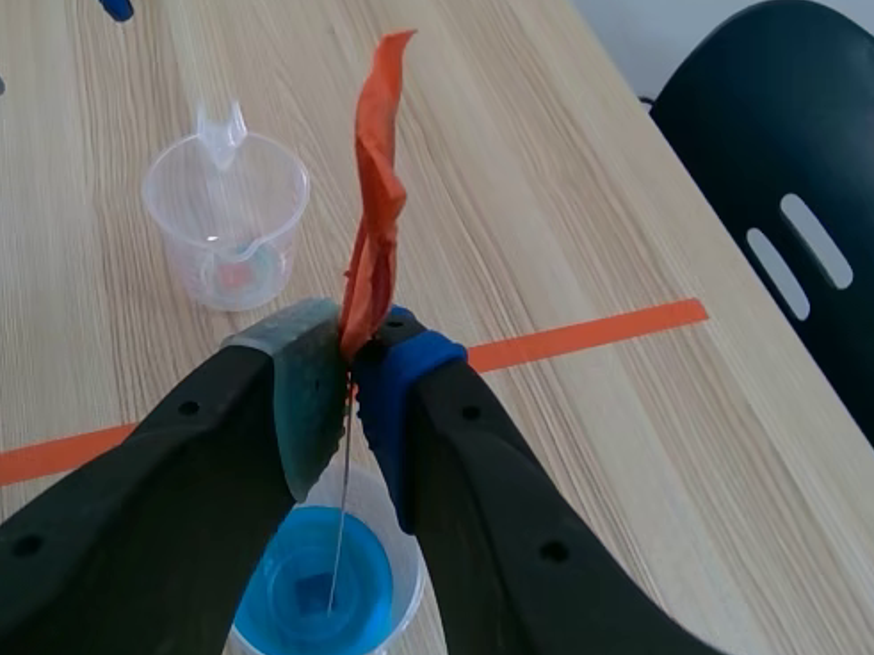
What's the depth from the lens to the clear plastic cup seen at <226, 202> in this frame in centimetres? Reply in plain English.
The distance between the camera and the clear plastic cup seen at <226, 202> comes out to 48.3 cm.
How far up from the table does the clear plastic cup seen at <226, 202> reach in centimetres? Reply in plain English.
In this pose, the height of the clear plastic cup seen at <226, 202> is 8.7 cm.
